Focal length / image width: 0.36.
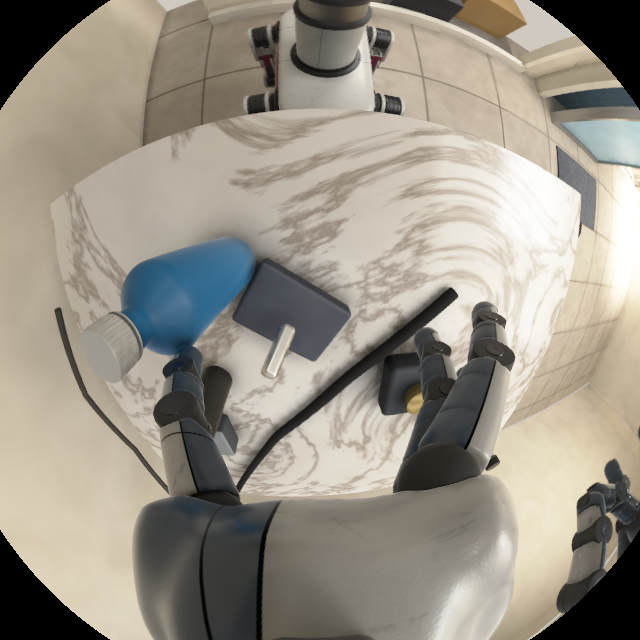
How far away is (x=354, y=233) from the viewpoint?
268 millimetres

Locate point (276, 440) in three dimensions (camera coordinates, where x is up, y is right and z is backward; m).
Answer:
(-0.243, -0.088, -0.416)

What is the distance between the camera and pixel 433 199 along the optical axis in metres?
0.248

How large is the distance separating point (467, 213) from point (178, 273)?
34.5 cm

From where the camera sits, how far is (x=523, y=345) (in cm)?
37.5

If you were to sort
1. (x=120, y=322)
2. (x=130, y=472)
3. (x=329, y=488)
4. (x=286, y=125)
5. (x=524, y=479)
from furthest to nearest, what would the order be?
1. (x=524, y=479)
2. (x=130, y=472)
3. (x=329, y=488)
4. (x=286, y=125)
5. (x=120, y=322)

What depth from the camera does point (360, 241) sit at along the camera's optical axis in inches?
10.73

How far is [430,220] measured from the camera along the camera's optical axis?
26.1 cm

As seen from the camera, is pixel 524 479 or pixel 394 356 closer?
pixel 394 356

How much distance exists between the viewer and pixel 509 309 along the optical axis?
33.0 cm

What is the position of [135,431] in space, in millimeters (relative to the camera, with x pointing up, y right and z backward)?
(-565, -935, -807)

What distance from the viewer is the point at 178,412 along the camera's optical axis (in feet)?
0.246

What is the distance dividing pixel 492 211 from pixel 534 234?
12.4 centimetres

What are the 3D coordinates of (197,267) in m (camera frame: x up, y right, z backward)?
(0.036, -0.083, -0.139)

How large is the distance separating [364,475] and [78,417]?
1.070 metres

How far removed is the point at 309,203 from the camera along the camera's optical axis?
249 millimetres

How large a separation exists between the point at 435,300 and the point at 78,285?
62.8 cm

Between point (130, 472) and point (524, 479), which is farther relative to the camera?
point (524, 479)

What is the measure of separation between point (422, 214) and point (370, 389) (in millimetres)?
293

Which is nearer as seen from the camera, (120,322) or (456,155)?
(120,322)

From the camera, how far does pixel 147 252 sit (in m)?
0.256

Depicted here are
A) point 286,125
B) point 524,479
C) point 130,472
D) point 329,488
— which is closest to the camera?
point 286,125

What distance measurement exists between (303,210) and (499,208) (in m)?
0.297
